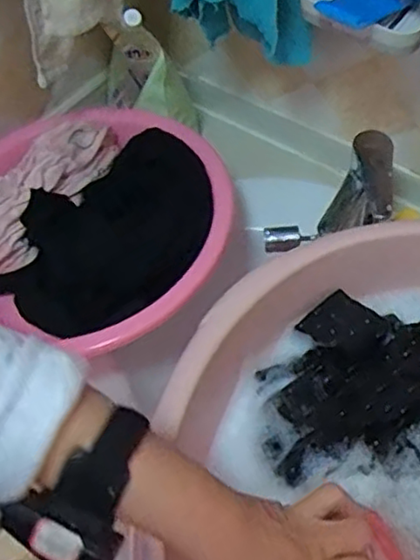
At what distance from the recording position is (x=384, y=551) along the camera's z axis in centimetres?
42.8

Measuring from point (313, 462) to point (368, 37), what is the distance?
0.365 metres

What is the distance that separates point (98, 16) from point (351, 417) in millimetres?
435

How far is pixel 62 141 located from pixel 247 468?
0.418m

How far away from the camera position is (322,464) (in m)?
0.531

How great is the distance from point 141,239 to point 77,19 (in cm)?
25.3

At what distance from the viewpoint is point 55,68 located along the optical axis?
0.699m

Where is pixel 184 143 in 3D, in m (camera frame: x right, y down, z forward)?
(-0.030, -0.161, 0.735)

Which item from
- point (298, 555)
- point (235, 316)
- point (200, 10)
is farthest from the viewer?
point (200, 10)

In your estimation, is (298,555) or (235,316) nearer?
(298,555)

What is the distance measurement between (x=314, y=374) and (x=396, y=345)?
0.251ft

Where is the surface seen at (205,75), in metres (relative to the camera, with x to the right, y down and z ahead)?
(-0.008, -0.292, 0.876)

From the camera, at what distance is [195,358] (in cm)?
53.1

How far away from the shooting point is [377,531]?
1.447 ft

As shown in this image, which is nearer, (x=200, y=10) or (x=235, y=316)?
(x=235, y=316)

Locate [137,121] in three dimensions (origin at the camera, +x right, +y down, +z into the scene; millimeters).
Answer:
(-90, -197, 775)

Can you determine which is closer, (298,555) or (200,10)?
(298,555)

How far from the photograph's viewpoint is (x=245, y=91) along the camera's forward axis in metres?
0.846

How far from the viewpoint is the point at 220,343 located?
0.539 metres

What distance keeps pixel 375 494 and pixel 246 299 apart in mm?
186

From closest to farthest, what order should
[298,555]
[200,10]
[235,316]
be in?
1. [298,555]
2. [235,316]
3. [200,10]

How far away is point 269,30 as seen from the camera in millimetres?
605

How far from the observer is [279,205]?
831 millimetres
